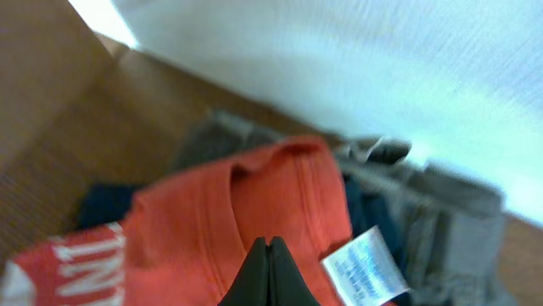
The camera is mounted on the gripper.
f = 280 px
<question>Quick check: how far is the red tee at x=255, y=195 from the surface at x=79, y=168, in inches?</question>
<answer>Roughly 8.4 inches in a straight line.</answer>
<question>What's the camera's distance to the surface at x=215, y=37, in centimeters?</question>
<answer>Around 24.6 centimeters.</answer>
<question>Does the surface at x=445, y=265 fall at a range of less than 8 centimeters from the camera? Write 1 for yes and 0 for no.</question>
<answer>0</answer>
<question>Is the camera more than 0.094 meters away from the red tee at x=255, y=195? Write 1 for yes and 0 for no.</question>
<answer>1</answer>
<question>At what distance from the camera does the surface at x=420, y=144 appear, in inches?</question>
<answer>I'd say 8.7 inches.</answer>
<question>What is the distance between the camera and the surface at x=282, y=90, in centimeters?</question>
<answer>The camera is 25.9 centimeters from the surface at x=282, y=90.</answer>
